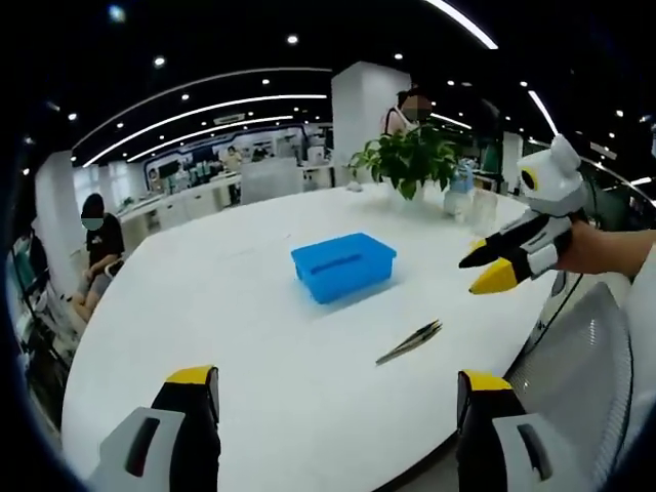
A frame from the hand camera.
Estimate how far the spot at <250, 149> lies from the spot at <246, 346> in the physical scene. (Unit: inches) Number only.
207.1
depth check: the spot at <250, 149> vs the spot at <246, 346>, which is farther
spot at <250, 149>
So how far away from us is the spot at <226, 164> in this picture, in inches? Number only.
162.4
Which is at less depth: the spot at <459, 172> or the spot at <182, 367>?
spot at <182, 367>
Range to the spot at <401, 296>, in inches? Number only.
14.7
